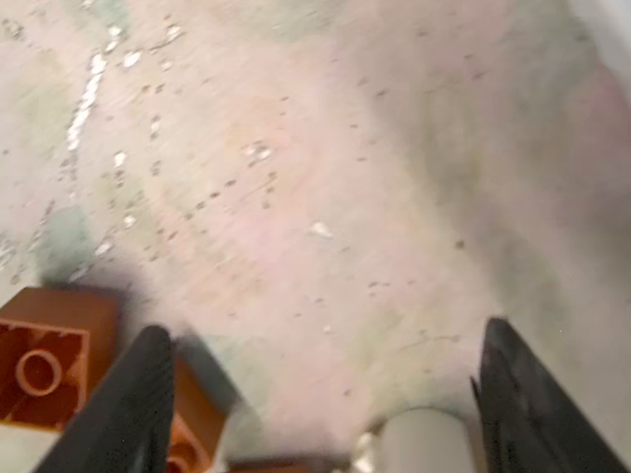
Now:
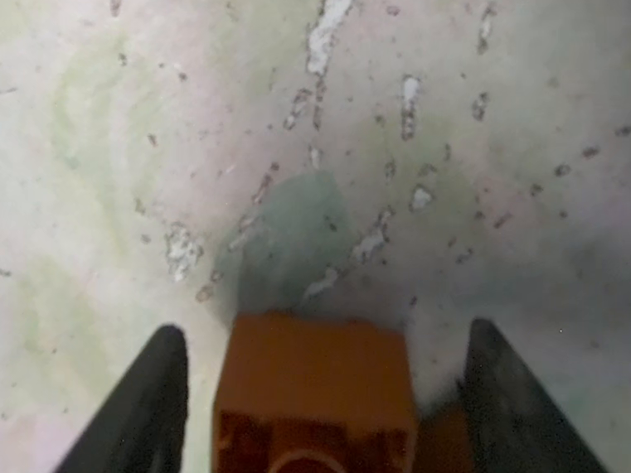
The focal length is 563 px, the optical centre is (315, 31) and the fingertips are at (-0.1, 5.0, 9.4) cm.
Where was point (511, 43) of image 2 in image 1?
[168, 135]
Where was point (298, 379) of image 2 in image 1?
[38, 307]
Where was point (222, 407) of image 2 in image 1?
out of view
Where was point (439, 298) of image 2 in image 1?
[143, 283]
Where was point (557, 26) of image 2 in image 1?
[189, 126]
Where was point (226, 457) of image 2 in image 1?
out of view
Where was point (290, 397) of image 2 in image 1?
[30, 315]
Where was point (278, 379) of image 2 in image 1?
[27, 306]
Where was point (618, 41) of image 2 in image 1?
[221, 134]
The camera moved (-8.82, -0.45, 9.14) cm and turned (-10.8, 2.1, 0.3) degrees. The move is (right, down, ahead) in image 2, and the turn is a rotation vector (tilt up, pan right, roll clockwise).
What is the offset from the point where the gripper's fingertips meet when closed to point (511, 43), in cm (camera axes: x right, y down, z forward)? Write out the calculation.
Match in image 1: (168, 135)
Lens distortion: small
Corrected for the turn = (168, 135) rotated by (10.8, -2.1, -0.3) degrees = (149, 29)
Shift in x = 149 - 511 = -362 px
Pixels from centre = 149 - 315 = -166 px
Depth = (focal length · move right - pixels from centre · move ahead) / shift = (563 · (-8.82) - (-166) · 9.14) / (-362) = (-4965.66 - (-1517.24)) / (-362) = -3448.42 / (-362) = 9.5 cm
Right of the camera = (x - centre x) · depth / focal length = (511 - 315) · 9.5 / 563 = 3.3 cm
Down from the camera = (y - centre y) · depth / focal length = (43 - 31) · 9.5 / 563 = 0.2 cm
Offset = (right, down, depth) - fingertips = (3.3, 0.2, 9.5) - (-0.1, 5.0, 9.4) = (3.4, -4.8, 0.1) cm
Between the fingers? no
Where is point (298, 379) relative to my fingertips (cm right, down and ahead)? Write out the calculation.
Match in image 1: (38, 307)
Lens distortion: small
Corrected for the turn = (38, 307) rotated by (10.8, -2.1, -0.3) degrees = (34, 190)
Shift in x = 34 - 298 = -264 px
Pixels from centre = 34 - 315 = -281 px
Depth = (focal length · move right - pixels from centre · move ahead) / shift = (563 · (-8.82) - (-281) · 9.14) / (-264) = (-4965.66 - (-2568.34)) / (-264) = -2397.32 / (-264) = 9.1 cm
Right of the camera ≈ -0.3 cm
Down from the camera ≈ 5.3 cm
Offset = (right, down, depth) - fingertips = (-0.3, 5.3, 9.1) - (-0.1, 5.0, 9.4) = (-0.2, 0.3, -0.3) cm
Between the fingers? yes
